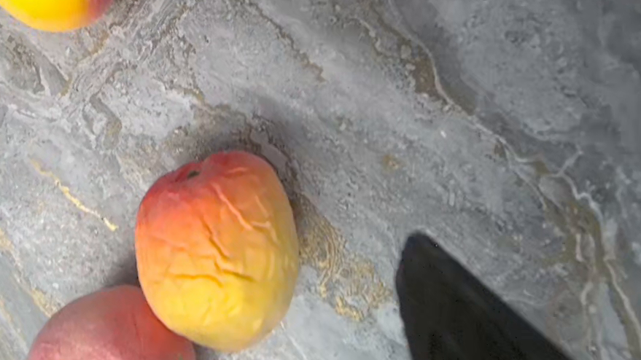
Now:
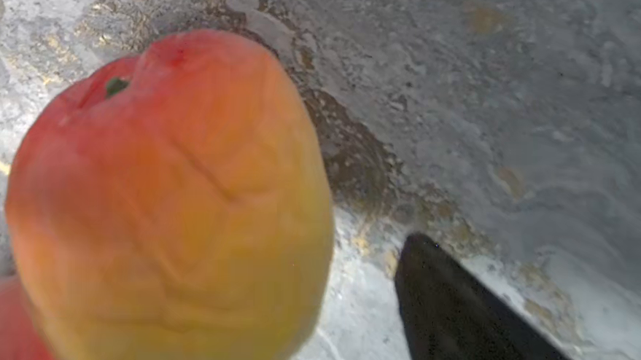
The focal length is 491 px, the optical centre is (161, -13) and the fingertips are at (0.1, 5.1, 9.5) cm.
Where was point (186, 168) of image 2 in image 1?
[230, 212]
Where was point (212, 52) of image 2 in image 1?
[244, 162]
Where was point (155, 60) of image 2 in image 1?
[213, 162]
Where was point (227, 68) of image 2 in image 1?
[252, 171]
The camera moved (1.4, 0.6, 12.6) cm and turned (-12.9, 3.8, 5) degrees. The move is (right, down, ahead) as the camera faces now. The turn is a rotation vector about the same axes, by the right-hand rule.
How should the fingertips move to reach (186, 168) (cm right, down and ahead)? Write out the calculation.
In image 1: (230, 212)
Lens distortion: small, but non-square pixels can throw off triangulation
Estimated depth ≈ 8.3 cm
Right of the camera ≈ 0.4 cm
Down from the camera ≈ 2.8 cm
Offset = (right, down, depth) - fingertips = (0.4, 2.8, 8.3) - (0.1, 5.1, 9.5) = (0.3, -2.3, -1.2) cm
Between the fingers? no
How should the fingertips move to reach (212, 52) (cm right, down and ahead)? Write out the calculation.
In image 1: (244, 162)
Lens distortion: small, but non-square pixels can throw off triangulation
Estimated depth ≈ 10.2 cm
Right of the camera = (x - centre x) × depth / focal length = (212 - 161) × 10.2 / 491 = 1.1 cm
Down from the camera = (y - centre y) × depth / focal length = (52 - (-13)) × 10.2 / 491 = 1.4 cm
Offset = (right, down, depth) - fingertips = (1.1, 1.4, 10.2) - (0.1, 5.1, 9.5) = (1.0, -3.7, 0.7) cm
Between the fingers? no
